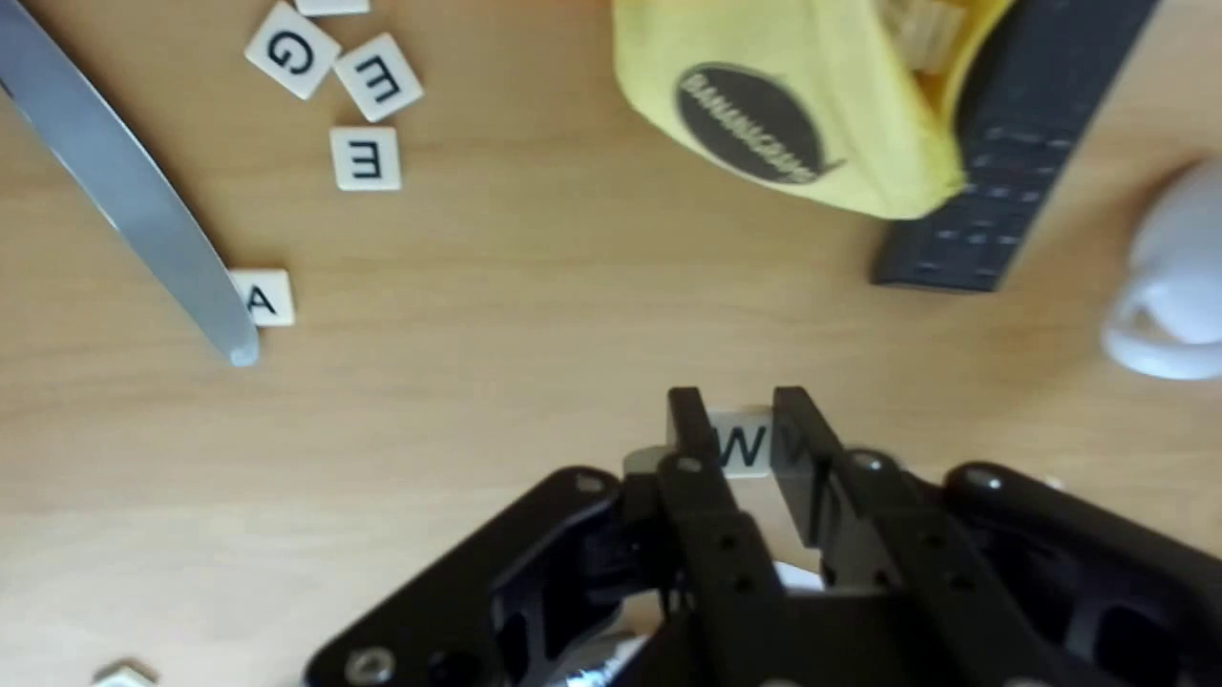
**Which one is closer up, the yellow bag at pixel (850, 95) or the tile at pixel (271, 302)?**
the yellow bag

**Distance of the knife at pixel (132, 197) from the lens?**
roughly 21 cm

